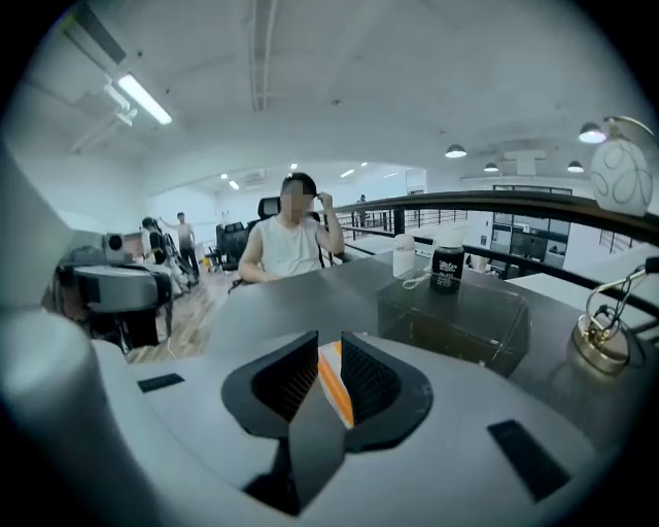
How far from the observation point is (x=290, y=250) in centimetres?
82.8

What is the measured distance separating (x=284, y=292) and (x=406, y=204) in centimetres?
73.4

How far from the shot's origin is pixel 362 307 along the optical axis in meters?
0.358

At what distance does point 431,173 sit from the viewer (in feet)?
13.416

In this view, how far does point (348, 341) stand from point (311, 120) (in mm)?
3778

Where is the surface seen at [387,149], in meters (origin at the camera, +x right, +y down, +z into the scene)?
(1.389, -2.683, 3.211)

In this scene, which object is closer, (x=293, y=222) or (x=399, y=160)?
(x=293, y=222)

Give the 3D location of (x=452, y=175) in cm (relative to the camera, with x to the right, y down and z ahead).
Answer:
(426.0, -295.4, 423.3)

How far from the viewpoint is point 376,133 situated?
293.7 cm

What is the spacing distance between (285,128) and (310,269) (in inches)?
126.29

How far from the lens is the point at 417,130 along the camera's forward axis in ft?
9.942

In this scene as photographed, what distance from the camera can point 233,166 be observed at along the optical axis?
100.54 inches

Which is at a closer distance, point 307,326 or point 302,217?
point 307,326

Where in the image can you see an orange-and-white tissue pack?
[332, 386]

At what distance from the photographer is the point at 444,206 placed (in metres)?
0.564

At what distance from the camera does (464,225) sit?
4.827 metres

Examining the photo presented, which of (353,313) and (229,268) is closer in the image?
(353,313)

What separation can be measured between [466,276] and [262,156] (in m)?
3.565
